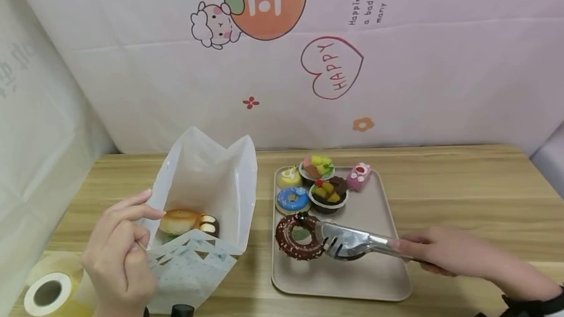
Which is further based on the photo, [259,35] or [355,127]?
[355,127]

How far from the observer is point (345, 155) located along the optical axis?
2.539 feet

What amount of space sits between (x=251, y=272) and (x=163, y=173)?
11.63 inches

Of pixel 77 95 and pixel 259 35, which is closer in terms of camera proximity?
pixel 259 35

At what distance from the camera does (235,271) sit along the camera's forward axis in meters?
0.522

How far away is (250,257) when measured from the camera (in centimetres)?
54.0

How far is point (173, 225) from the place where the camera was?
0.489m

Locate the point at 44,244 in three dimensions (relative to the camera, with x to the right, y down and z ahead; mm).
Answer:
(-489, 198, 533)

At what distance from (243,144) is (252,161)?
5.1cm

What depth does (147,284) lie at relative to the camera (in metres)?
0.232

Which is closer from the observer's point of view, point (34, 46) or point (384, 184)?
point (34, 46)

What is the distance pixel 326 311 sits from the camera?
0.474m

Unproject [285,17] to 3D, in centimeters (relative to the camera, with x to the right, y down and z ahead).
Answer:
(0.2, -26.2, 52.2)

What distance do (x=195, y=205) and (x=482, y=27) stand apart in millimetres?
595

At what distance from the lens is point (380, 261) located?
20.77 inches

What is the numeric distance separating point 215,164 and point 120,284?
23.0cm

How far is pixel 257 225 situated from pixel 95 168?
19.02 inches

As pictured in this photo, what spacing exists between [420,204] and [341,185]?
181 millimetres

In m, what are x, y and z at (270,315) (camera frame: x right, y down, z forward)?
(-0.018, 0.281, 0.466)

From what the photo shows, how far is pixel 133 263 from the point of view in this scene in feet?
0.744

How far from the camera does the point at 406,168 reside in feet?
2.389
